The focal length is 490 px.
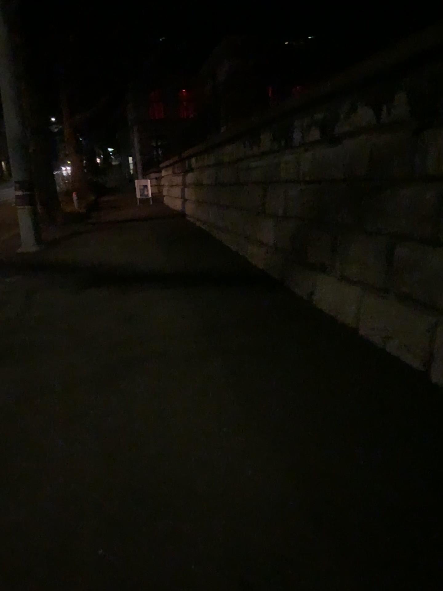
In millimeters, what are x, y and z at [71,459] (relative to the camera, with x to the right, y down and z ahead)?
(-844, 964, 2781)

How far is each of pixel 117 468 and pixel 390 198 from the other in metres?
2.92

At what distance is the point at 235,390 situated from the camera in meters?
3.52

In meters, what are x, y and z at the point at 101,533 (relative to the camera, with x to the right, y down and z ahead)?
(-0.53, 1.08, 2.17)

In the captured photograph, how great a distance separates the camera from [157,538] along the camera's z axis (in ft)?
6.95

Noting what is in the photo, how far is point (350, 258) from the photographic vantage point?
4.70m

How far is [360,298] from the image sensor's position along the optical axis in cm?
450

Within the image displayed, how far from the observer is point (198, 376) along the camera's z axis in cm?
382

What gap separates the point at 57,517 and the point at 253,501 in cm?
92

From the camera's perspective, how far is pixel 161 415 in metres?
3.23

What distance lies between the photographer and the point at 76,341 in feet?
15.8

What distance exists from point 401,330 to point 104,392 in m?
2.33

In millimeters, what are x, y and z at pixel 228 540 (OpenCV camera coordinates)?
(33, 1058, 2070)

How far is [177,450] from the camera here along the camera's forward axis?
110 inches

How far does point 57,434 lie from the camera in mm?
3086
